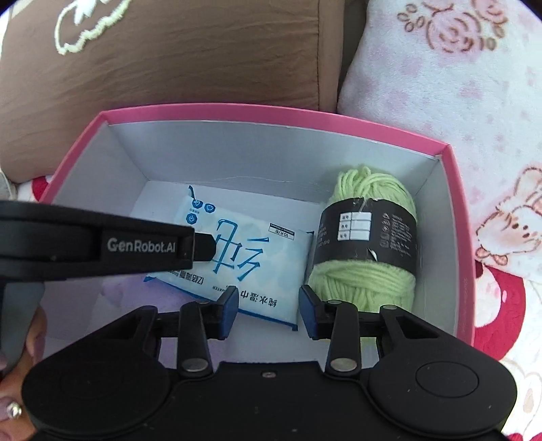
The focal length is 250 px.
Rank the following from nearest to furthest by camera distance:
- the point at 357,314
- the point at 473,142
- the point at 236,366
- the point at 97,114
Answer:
the point at 236,366 < the point at 357,314 < the point at 473,142 < the point at 97,114

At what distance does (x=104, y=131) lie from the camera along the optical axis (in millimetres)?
176

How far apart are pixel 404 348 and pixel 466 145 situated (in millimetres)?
149

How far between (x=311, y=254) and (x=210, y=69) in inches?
6.17

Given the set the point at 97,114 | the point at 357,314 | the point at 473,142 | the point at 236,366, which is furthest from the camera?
the point at 97,114

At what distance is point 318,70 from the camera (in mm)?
143

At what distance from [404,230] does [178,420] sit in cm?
15.5

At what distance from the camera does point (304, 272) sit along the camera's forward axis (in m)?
0.190

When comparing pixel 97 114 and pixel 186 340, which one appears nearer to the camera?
pixel 186 340

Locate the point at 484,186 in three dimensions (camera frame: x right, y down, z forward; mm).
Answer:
(164, -37, 138)

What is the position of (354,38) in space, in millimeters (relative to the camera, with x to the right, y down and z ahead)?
(65, -149, 141)

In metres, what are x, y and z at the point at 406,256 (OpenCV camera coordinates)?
(0.085, 0.013, 0.141)

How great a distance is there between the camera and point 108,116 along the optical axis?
0.168m

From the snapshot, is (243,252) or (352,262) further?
(243,252)

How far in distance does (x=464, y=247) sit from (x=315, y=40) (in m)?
0.150

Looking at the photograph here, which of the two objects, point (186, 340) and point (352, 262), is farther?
point (352, 262)

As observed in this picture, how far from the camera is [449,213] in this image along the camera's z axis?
12.2 cm

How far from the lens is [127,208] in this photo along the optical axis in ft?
0.774

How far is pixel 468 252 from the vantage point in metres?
0.099

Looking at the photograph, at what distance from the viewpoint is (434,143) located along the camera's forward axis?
0.129 meters

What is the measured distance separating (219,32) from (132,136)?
120 mm

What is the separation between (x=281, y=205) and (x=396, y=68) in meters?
0.154

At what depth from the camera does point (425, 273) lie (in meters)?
0.142
